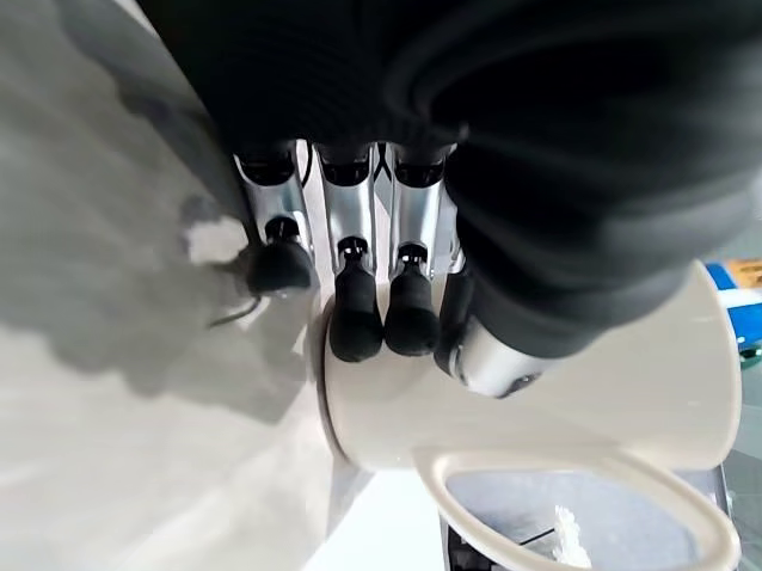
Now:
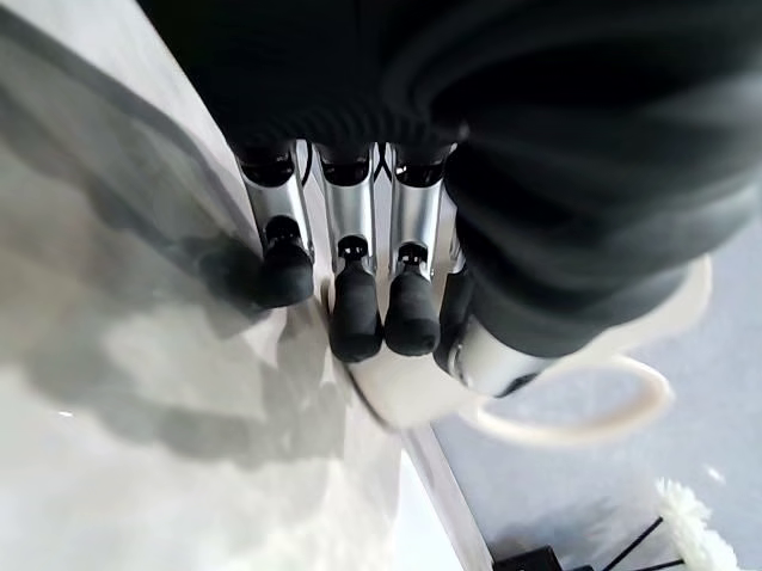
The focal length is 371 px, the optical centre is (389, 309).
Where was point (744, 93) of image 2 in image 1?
on the gripper
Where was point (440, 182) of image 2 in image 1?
on the gripper
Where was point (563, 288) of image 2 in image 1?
on the gripper
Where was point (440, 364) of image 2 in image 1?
on the gripper
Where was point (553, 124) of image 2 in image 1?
on the gripper
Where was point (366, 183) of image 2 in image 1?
on the gripper
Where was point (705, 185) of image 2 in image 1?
on the gripper
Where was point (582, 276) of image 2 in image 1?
on the gripper
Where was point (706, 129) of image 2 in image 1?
on the gripper
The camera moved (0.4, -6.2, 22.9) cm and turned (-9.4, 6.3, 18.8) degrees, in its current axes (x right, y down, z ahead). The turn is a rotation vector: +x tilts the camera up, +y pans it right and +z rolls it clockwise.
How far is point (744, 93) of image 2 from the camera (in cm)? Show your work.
Same point in image 1: it moves with the camera, so can't triangulate
Depth by eye ≈ 3.8 cm
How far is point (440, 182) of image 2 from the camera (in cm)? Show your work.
Same point in image 1: it moves with the camera, so can't triangulate
Depth by eye ≈ 11.5 cm
